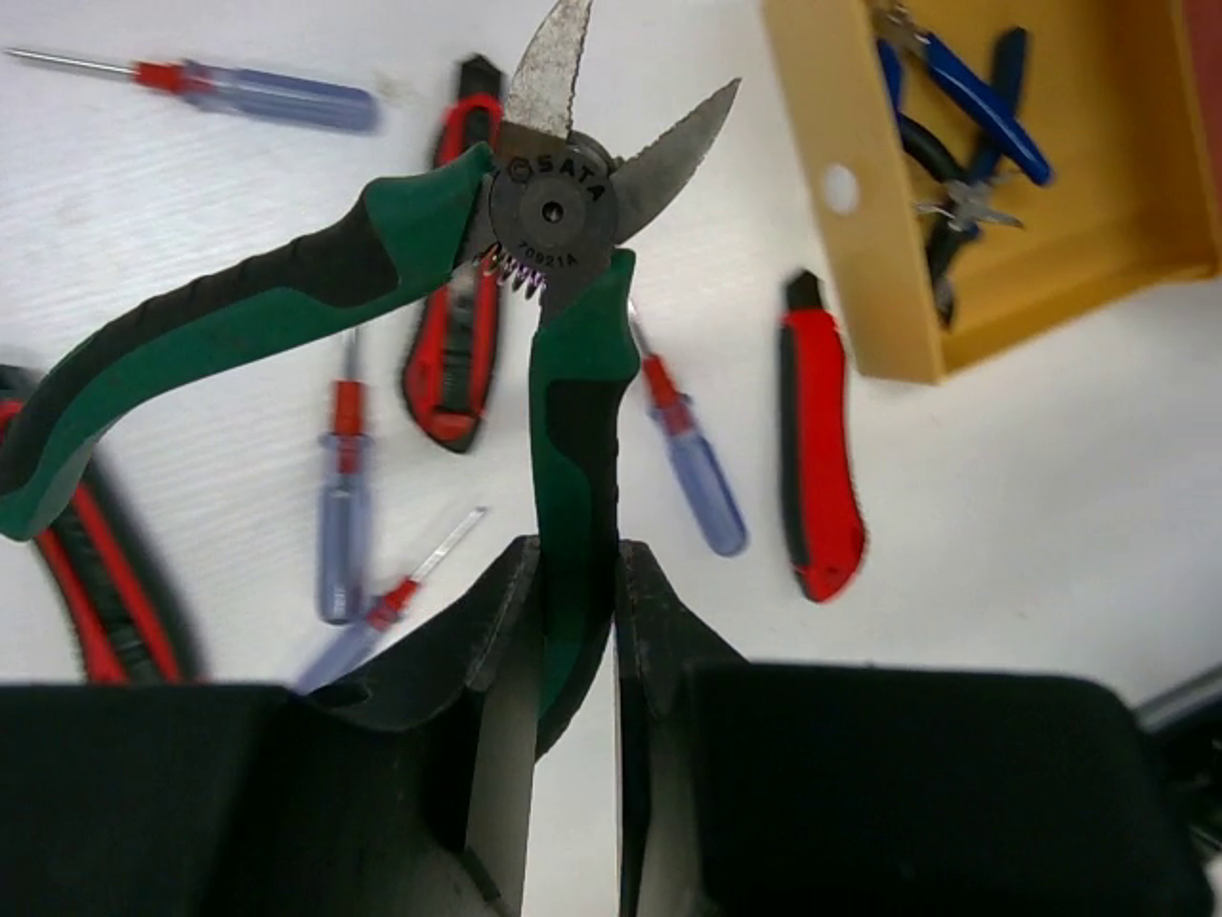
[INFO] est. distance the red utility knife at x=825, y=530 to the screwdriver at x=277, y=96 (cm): 30.2
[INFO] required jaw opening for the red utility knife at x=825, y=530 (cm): 3.1
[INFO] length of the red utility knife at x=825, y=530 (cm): 15.7
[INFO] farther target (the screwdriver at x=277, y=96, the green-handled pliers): screwdriver
